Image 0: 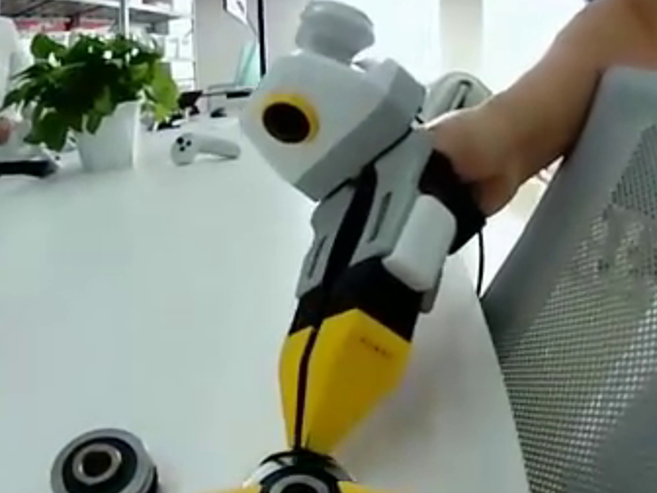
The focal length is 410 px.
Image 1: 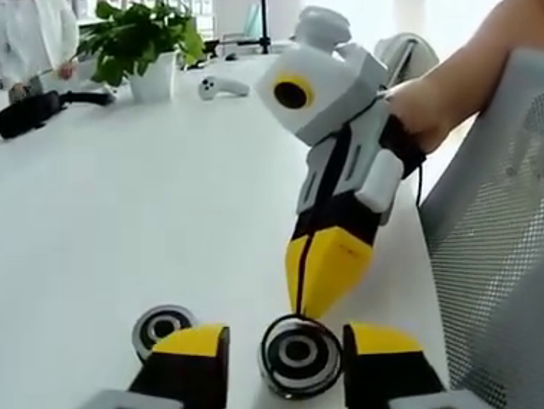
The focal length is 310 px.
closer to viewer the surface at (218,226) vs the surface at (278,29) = The surface at (218,226)
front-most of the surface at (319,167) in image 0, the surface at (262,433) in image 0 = The surface at (262,433) in image 0
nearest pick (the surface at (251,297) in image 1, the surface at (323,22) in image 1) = The surface at (323,22) in image 1
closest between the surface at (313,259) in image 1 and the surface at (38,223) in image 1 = The surface at (313,259) in image 1
